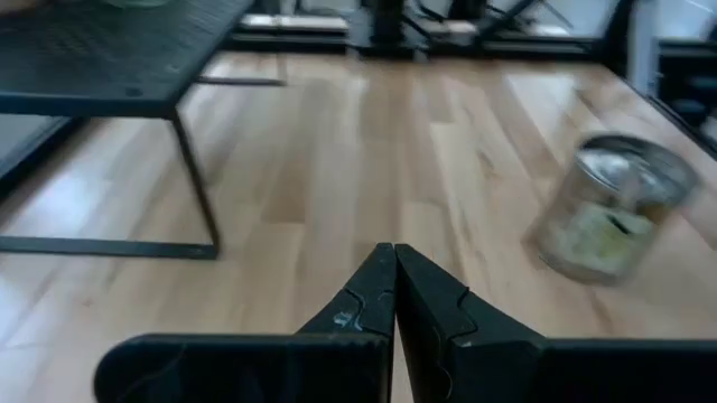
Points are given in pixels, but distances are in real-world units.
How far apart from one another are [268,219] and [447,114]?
0.273m

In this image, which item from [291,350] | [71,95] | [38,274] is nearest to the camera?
[291,350]

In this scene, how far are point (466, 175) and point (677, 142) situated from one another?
283 millimetres

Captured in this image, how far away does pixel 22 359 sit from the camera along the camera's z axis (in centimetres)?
22.8

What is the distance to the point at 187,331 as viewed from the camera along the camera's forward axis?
245 millimetres

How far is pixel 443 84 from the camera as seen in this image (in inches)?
20.85

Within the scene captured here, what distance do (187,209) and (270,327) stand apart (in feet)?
0.483

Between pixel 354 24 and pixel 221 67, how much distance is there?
0.766 feet

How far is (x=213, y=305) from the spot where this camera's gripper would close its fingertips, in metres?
0.198

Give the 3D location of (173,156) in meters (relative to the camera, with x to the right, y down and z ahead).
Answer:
(-0.201, -0.052, 0.386)

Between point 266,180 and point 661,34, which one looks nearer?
point 266,180

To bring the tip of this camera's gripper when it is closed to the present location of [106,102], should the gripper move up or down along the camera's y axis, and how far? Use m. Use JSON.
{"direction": "up", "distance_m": 0.075}

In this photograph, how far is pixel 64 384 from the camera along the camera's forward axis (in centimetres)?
21.8

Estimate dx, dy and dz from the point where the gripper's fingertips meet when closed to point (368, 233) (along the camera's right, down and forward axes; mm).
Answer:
(-4, 6, 205)

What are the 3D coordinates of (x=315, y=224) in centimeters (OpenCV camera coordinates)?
(-4.0, 1.8, 32.1)

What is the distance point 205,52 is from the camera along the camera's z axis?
246 millimetres

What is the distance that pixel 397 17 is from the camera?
560 mm

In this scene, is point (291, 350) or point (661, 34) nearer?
point (291, 350)

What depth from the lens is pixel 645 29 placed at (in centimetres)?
53.2

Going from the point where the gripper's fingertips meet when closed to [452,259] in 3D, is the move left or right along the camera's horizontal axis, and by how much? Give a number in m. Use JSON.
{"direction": "right", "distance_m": 0.064}

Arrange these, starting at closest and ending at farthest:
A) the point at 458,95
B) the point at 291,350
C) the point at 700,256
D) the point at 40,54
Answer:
the point at 291,350
the point at 40,54
the point at 700,256
the point at 458,95

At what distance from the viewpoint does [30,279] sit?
270 millimetres

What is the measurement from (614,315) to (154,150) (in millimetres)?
453

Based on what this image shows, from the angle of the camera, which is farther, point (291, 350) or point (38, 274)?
point (38, 274)

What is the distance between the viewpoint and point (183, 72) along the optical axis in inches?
8.76

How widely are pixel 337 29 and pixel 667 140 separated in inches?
19.56

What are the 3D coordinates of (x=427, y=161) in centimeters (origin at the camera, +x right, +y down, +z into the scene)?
(7.2, -4.6, 39.2)
